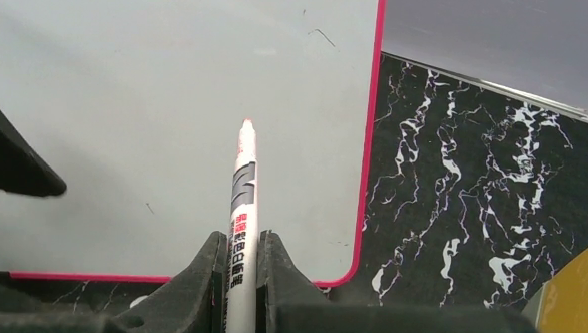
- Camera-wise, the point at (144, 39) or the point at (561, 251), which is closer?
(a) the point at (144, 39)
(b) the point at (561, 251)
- (a)
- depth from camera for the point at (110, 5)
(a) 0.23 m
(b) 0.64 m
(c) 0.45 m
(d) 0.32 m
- (d)
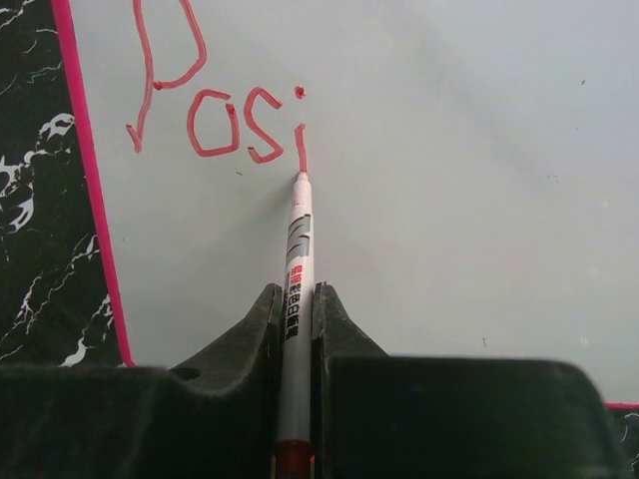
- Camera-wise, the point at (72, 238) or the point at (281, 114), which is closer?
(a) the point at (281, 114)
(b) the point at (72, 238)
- (a)
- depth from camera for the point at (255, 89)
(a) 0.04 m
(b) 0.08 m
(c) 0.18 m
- (c)
